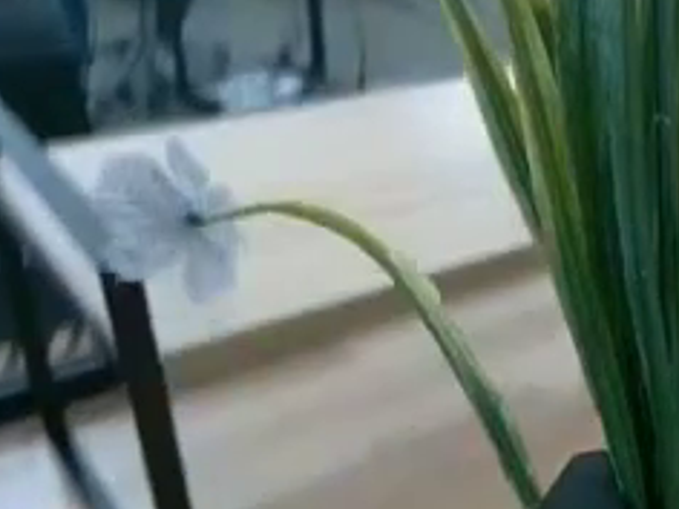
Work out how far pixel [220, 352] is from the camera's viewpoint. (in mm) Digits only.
312
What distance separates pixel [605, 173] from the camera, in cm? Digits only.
9.4
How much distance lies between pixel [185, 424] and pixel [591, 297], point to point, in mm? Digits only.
440
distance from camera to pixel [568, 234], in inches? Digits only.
3.8
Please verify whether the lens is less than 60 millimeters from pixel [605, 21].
no
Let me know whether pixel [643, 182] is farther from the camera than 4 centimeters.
yes
